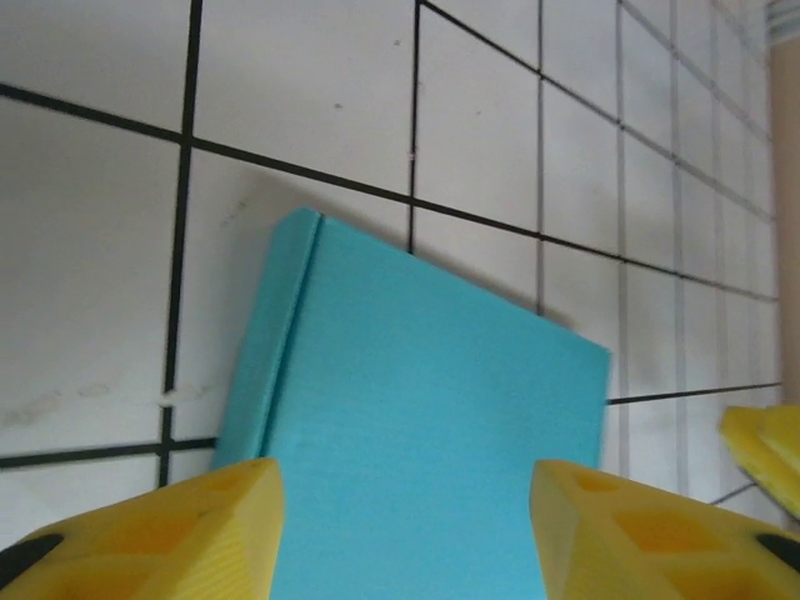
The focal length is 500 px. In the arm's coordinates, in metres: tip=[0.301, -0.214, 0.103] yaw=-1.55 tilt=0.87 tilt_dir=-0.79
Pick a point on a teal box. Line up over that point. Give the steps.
Teal box: at (406, 394)
Going straight down, the gripper lands at: (248, 434)
Offset right in the image ≈ 0.058 m
Offset up in the image ≈ 0.009 m
Image right, in the arm's axes = (cos(yaw), sin(yaw)) = (cos(-1.55), sin(-1.55)) = (0.021, -1.000)
Image up, in the arm's axes = (-sin(yaw), cos(yaw)) = (1.000, 0.021)
Move = offset right × image right + offset up × image up = 0.058 × (0.021, -1.000) + 0.009 × (1.000, 0.021) = (0.010, -0.058) m
Goal = tip + move = (0.301, -0.214) + (0.010, -0.058) = (0.311, -0.272) m
Distance to move = √(0.010² + (-0.058)²) = 0.059 m
Lined up to begin with (within 0.02 m)? 0.059 ≥ 0.02, so no
